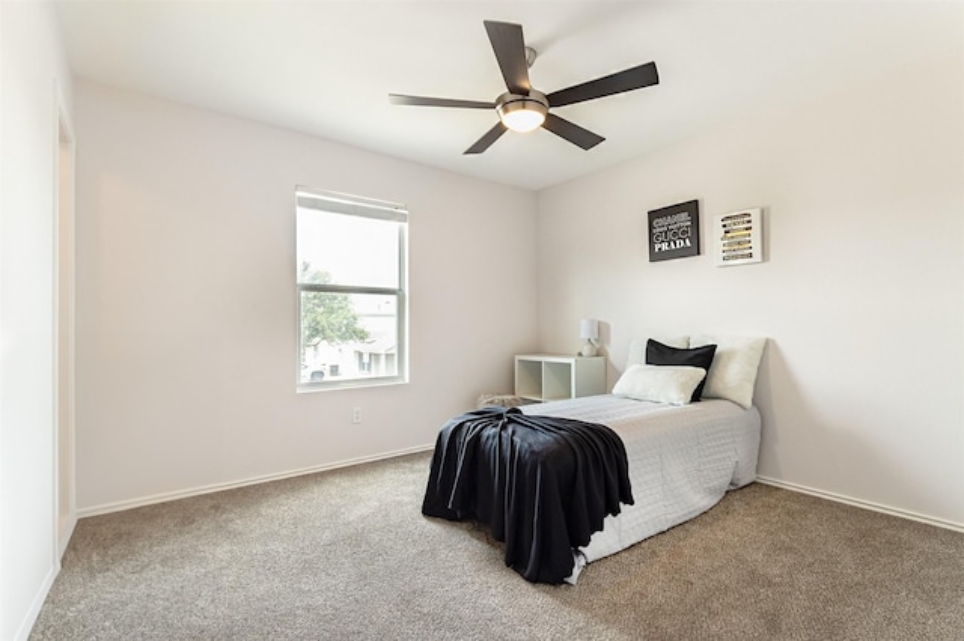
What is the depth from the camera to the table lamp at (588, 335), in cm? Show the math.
Edge pixels: (590, 318), (589, 357)
True size parallel to the image plane ≈ 35.0 cm
Size in pixels = √((590 - 589)² + (357 - 318)²) = 39 px
Focal length ≈ 470 px
Distance = focal length × true size / size in pixels = 470 × 35.0 / 39 = 421.8 cm
